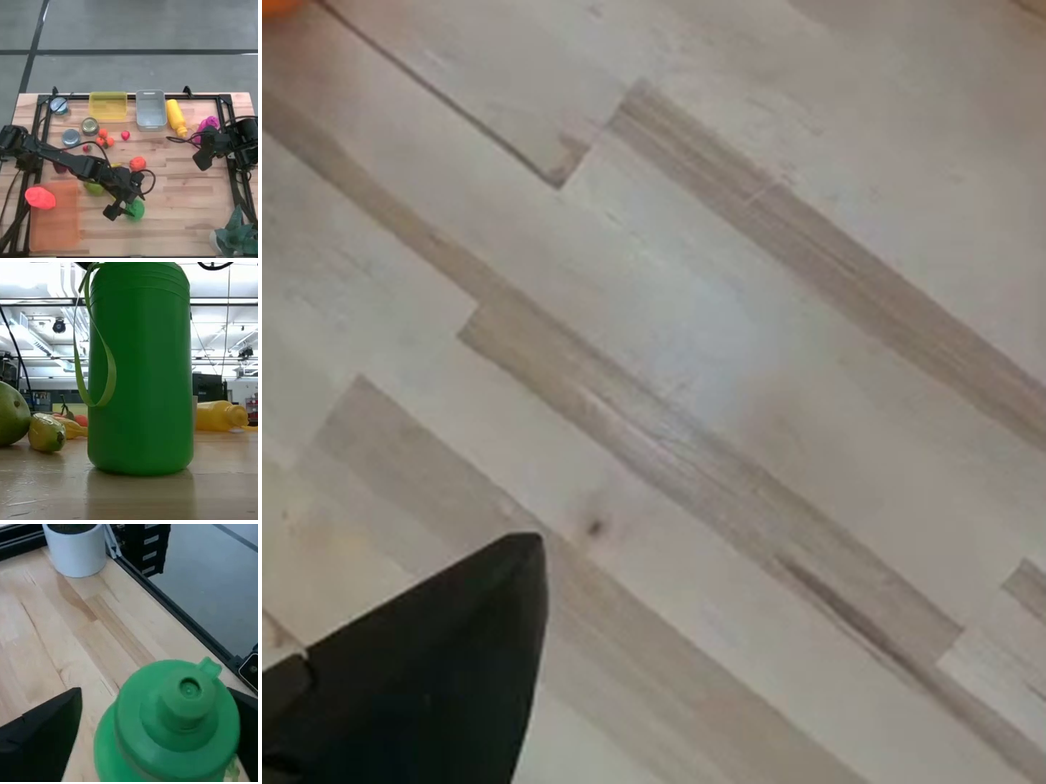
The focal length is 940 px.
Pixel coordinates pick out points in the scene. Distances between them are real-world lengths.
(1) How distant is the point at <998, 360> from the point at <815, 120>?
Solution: Estimated: 3.5 inches.
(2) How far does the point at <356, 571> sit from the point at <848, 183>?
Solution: About 8.0 inches.
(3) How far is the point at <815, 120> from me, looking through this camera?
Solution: 11.1 inches or so.
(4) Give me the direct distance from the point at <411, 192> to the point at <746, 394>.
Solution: That's roughly 5.0 inches.
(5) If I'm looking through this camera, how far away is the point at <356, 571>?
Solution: It's 12.7 inches away.
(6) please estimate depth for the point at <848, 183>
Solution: It's roughly 11.1 inches from the lens.
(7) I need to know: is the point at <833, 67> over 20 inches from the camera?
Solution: No
